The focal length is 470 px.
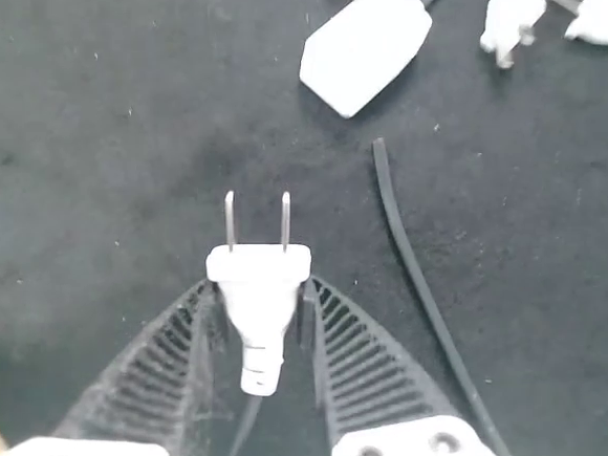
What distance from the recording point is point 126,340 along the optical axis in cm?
17.1

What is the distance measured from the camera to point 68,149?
0.19 meters

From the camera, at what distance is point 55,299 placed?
6.83 inches

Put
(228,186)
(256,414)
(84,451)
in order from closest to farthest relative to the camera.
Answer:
1. (84,451)
2. (256,414)
3. (228,186)

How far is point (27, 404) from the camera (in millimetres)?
164

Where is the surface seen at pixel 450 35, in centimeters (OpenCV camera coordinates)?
(6.4, -8.5, 21.2)

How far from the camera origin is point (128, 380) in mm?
88

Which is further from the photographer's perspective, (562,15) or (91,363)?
(562,15)

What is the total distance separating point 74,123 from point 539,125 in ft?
0.63

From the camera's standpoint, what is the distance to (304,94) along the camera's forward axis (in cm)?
20.1

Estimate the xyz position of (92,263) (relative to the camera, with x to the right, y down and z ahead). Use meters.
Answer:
(-0.079, 0.013, 0.178)

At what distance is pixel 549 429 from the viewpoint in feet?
0.56

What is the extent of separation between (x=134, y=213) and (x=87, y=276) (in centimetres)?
2.9

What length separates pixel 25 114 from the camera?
0.19 m

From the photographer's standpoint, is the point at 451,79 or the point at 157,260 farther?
the point at 451,79

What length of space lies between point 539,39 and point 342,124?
9.9cm

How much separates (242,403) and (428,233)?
9.5 centimetres

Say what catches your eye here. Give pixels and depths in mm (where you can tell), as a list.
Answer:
- held plug (258, 266): 117 mm
- black cord (425, 289)
